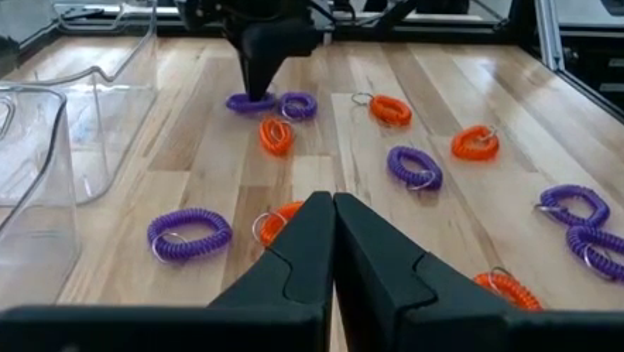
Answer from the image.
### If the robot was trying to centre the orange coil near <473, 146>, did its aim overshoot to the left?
Yes

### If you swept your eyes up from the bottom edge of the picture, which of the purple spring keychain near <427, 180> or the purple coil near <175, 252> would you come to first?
The purple coil

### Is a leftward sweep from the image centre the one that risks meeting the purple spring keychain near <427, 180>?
No

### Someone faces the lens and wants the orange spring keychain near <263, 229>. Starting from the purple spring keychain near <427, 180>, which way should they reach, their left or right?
Right

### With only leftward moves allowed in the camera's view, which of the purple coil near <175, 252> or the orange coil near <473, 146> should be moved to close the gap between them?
The orange coil

